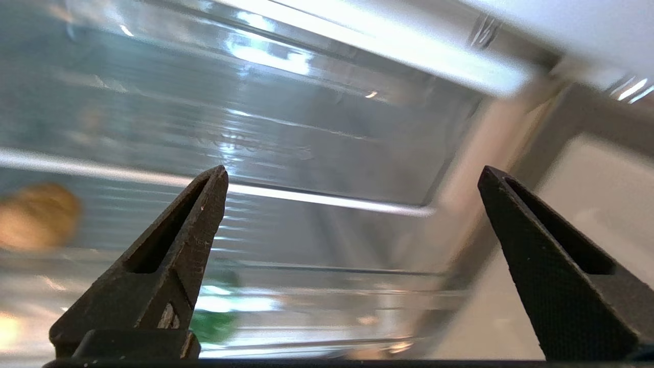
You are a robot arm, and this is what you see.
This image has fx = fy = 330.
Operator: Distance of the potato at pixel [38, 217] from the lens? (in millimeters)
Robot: 282
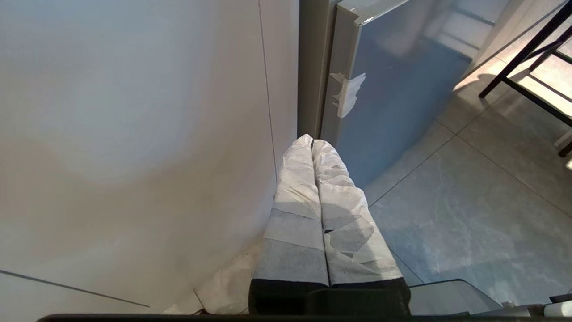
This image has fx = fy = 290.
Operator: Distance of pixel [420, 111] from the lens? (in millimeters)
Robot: 878
